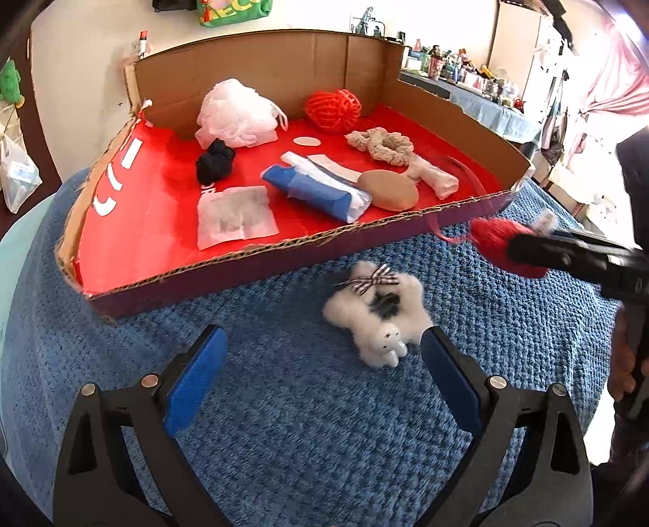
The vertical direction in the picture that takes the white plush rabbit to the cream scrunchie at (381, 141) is up.
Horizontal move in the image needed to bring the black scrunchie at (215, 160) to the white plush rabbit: right.
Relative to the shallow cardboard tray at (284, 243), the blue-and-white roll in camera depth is farther.
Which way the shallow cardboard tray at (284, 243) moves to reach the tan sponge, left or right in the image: right.
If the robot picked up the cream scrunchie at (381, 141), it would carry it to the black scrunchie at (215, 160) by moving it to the left in the frame.
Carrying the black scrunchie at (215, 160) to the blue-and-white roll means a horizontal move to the right in the frame.
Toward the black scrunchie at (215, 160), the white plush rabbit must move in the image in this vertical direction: up.
